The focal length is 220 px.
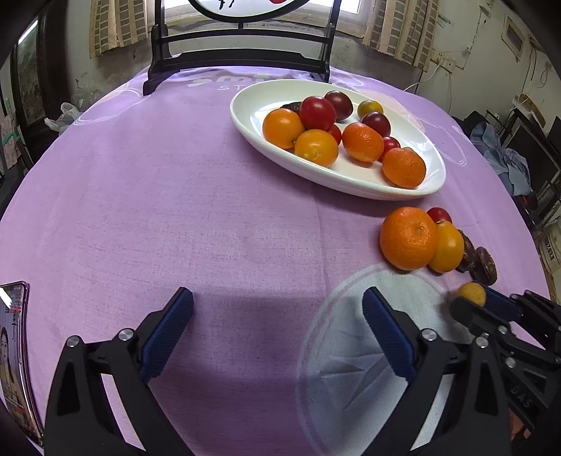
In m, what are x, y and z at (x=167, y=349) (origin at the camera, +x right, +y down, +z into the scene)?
(-0.048, 0.052, 0.075)

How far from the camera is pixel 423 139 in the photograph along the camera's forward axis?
226mm

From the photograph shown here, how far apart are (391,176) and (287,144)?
9.8cm

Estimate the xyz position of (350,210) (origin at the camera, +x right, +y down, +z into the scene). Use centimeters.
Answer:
(6.0, -1.7, 16.9)

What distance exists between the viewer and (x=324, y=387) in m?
0.095

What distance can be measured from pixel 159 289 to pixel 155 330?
4.9 centimetres

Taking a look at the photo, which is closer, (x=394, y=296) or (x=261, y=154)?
(x=394, y=296)

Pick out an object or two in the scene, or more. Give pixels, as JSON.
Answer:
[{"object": "phone", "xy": [14, 351]}]

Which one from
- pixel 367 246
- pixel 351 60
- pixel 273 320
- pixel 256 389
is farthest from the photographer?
pixel 351 60

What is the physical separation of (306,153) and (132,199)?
0.146 m

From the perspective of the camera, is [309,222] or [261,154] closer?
[309,222]

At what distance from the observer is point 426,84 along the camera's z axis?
74.4 centimetres

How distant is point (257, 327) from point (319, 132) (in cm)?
14.9

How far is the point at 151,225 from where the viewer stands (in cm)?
13.9

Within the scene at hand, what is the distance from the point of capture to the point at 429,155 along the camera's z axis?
0.694ft

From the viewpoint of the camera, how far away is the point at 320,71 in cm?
33.2

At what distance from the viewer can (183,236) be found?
138 millimetres

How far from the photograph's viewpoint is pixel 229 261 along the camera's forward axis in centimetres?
13.4
